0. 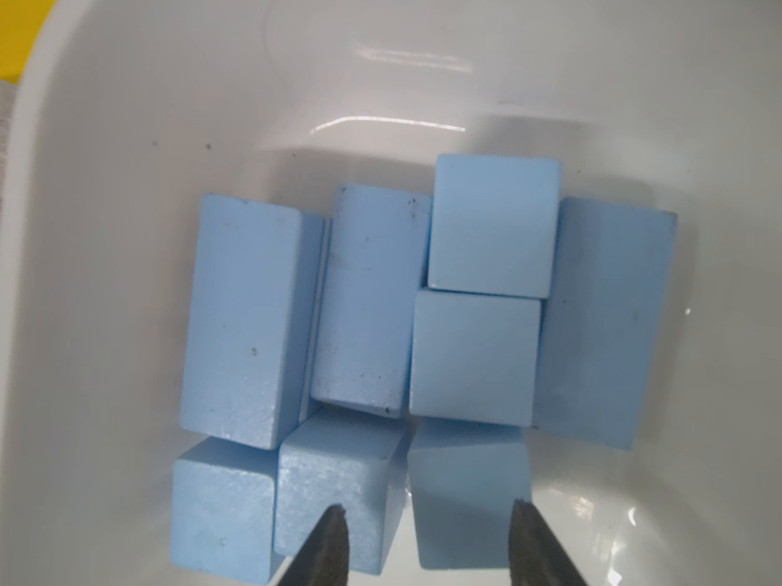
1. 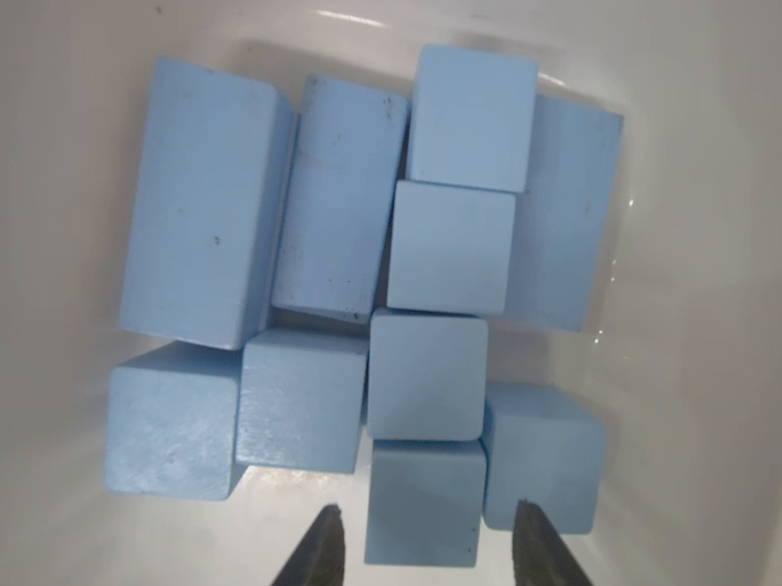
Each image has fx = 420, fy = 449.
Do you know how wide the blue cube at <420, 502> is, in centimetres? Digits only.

2.9

